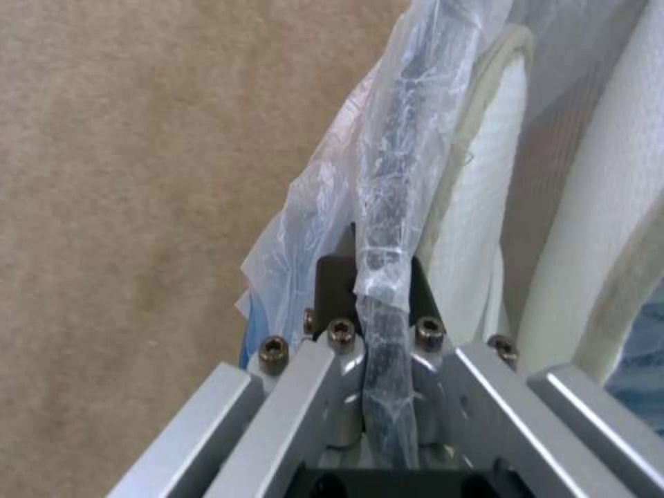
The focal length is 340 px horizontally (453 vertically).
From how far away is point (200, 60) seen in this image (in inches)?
16.20

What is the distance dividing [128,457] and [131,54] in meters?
0.336

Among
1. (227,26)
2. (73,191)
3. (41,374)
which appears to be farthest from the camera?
(227,26)

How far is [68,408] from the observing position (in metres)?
0.308

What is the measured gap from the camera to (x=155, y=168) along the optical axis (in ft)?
1.220

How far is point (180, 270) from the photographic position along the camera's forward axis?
1.150 ft

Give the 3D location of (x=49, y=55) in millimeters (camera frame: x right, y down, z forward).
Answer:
(-326, -170, 385)

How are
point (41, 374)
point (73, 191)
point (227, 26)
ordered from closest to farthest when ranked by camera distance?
point (41, 374) → point (73, 191) → point (227, 26)

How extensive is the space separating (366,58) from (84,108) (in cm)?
33.9

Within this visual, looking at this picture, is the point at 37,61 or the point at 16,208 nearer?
the point at 16,208

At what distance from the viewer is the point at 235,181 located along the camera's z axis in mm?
382

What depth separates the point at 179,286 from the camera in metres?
0.346

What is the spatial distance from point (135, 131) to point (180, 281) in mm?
144

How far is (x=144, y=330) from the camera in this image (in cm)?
33.2

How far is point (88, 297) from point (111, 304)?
22mm

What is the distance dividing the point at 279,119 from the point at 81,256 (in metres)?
0.237

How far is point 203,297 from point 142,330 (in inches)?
2.39

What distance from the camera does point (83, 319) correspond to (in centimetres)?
32.6

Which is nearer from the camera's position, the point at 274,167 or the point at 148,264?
the point at 148,264

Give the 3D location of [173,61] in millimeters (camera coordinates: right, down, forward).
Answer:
(-193, -173, 405)

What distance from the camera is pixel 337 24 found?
453mm

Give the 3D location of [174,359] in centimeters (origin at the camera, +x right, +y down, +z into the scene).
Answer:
(-15.5, 7.8, 33.0)
